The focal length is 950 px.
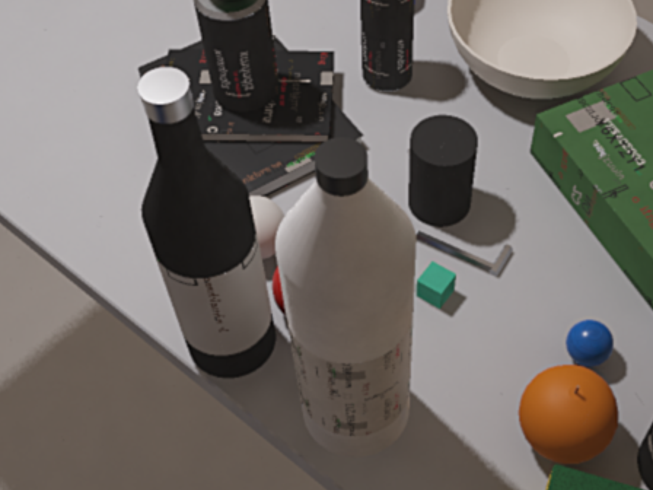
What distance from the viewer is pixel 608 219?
2.733 ft

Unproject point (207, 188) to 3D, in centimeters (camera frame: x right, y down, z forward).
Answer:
(-7.8, -3.7, 63.5)

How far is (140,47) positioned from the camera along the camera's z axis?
1.047 m

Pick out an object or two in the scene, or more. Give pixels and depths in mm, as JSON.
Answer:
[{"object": "cube", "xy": [436, 285], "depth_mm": 816}, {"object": "hex key", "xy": [467, 255], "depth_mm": 854}, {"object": "bowl", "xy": [540, 24], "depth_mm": 1031}, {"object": "cylinder", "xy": [442, 169], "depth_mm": 819}]

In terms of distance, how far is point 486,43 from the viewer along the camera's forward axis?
1.017 metres

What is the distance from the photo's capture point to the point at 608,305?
2.703ft

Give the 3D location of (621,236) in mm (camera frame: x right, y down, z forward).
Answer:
(261, -7, 822)

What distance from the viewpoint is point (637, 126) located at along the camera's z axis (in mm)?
874

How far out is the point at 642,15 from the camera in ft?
7.768

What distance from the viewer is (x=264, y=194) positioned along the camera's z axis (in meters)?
0.917

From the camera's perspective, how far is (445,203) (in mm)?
856
